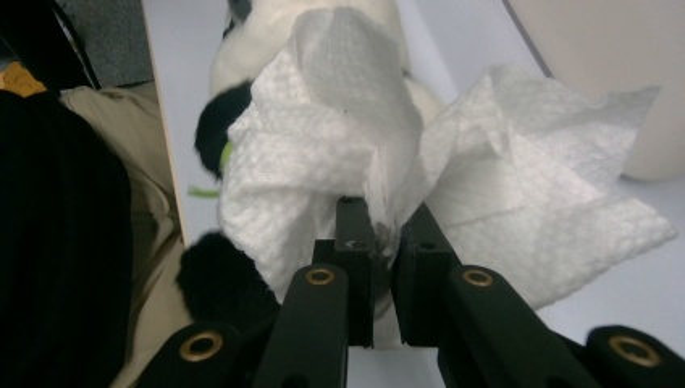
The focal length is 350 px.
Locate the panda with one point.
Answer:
[243,49]

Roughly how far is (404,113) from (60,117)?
39.4 cm

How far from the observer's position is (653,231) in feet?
0.30

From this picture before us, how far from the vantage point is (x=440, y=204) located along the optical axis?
0.407 ft

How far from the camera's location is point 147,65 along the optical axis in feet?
3.68

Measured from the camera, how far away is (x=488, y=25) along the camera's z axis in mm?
331

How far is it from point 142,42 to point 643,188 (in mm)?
1344

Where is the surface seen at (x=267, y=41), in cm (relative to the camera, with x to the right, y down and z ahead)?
(-3.7, -7.5, 17.2)

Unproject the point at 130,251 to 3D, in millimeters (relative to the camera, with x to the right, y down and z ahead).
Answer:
(-207, 56, 341)

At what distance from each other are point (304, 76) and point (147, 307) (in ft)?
1.06

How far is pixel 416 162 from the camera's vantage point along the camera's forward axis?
0.309ft

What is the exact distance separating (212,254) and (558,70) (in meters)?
0.31

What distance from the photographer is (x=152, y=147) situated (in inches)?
15.26

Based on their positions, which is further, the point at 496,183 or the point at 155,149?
the point at 155,149

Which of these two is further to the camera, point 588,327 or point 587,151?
point 588,327

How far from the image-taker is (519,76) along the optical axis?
0.373ft

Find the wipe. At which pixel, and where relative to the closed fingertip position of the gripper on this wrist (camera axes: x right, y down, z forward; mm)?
(388, 162), offset (5, -16, -10)

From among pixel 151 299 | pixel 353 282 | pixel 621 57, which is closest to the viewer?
pixel 353 282

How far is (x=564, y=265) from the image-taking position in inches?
3.86
